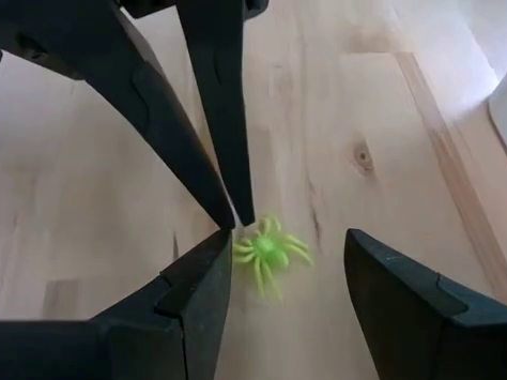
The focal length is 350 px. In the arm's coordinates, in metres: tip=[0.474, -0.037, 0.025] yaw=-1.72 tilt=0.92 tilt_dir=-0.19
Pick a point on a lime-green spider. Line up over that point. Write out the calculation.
Lime-green spider: pixel (263, 249)
Spot straight below the gripper: (287, 273)
Gap right in the picture ≈ -0.009 m
Gap up in the picture ≈ 0.008 m
Picture right, in the arm's axes = (cos(yaw), sin(yaw)) = (cos(-1.72), sin(-1.72)) = (-0.149, -0.989)
Picture up, in the arm's axes = (-sin(yaw), cos(yaw)) = (0.989, -0.149)
Move = gap right · picture right + gap up · picture up = -0.009 · (-0.149, -0.989) + 0.008 · (0.989, -0.149) = (0.009, 0.008) m
New position = tip + move = (0.474, -0.037) + (0.009, 0.008) = (0.483, -0.029) m
Length of the move = √(0.009² + 0.008²) = 0.012 m
Already lined up (within 0.02 m)? 0.012 < 0.02, so yes
